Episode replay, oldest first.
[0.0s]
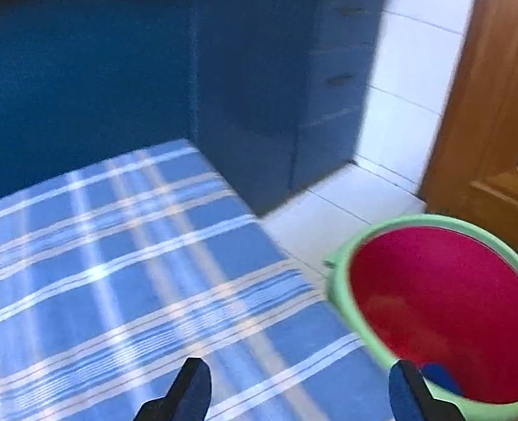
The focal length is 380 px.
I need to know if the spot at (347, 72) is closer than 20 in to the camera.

No

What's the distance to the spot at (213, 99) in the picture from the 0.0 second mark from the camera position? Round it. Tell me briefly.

32 in, roughly.

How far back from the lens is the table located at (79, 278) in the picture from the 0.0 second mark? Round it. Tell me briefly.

Its depth is about 11 in.

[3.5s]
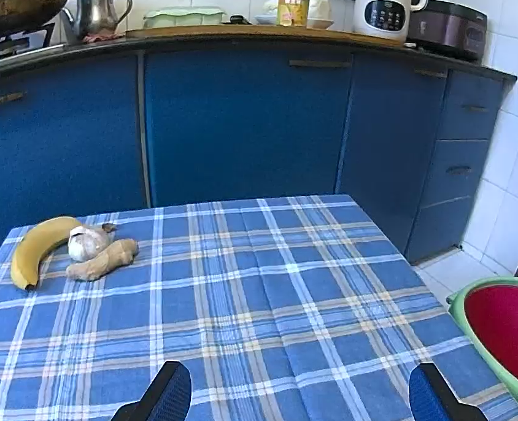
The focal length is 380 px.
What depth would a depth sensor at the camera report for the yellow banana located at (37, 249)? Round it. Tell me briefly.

It's roughly 17 in from the lens.

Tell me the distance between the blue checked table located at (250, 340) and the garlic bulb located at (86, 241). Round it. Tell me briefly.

I get 9 in.

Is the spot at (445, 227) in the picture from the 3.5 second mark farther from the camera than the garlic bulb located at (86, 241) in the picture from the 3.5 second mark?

Yes

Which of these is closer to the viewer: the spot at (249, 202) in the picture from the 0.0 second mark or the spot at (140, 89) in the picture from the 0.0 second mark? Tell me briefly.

The spot at (140, 89) in the picture from the 0.0 second mark is closer.

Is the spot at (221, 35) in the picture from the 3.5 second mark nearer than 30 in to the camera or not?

Yes

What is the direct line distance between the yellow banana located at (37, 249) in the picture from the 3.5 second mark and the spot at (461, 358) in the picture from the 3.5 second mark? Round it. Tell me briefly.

Roughly 20 in.

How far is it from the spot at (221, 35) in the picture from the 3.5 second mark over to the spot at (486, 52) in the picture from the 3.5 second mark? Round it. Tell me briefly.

Somewhere around 44 in.

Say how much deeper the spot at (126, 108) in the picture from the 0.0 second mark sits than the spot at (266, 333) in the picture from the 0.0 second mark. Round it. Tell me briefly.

Around 16 in, I think.

